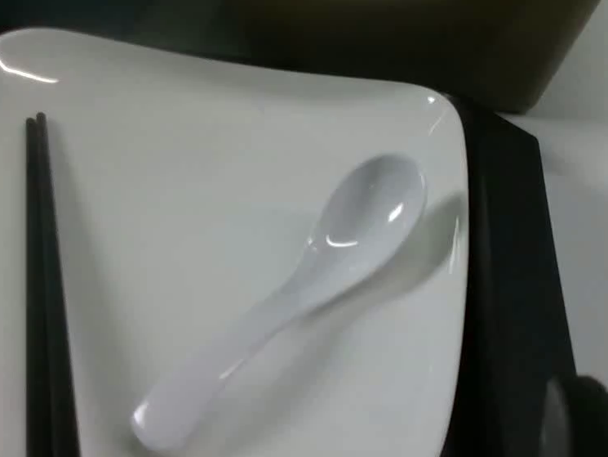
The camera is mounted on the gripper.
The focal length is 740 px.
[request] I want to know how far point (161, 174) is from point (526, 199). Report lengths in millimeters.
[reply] 159
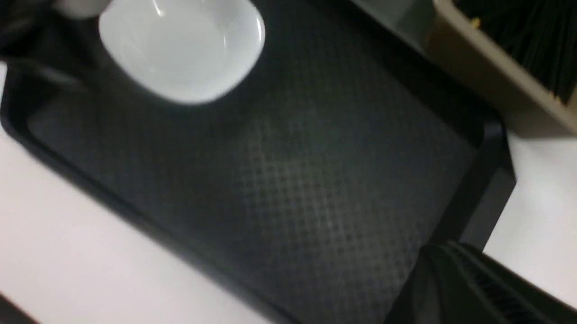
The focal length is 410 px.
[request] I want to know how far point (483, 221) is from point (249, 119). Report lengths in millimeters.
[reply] 231
